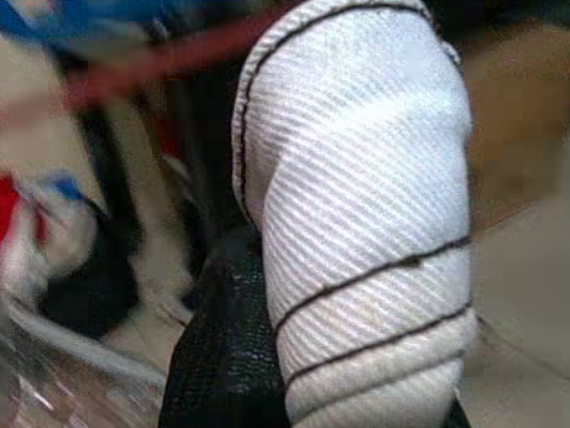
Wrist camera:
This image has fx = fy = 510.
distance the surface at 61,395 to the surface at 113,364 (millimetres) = 161
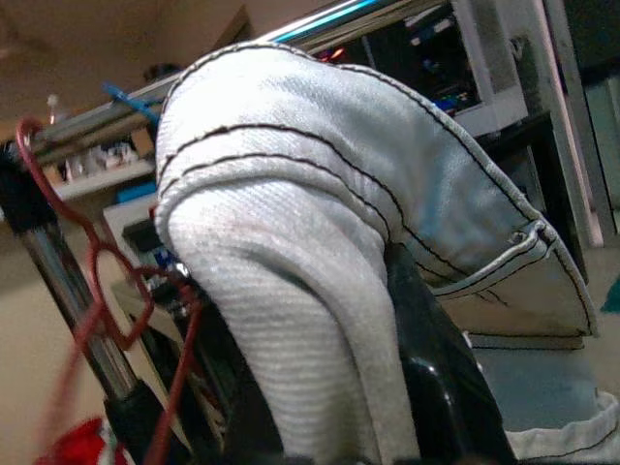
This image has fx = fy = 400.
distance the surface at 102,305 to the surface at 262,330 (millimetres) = 275
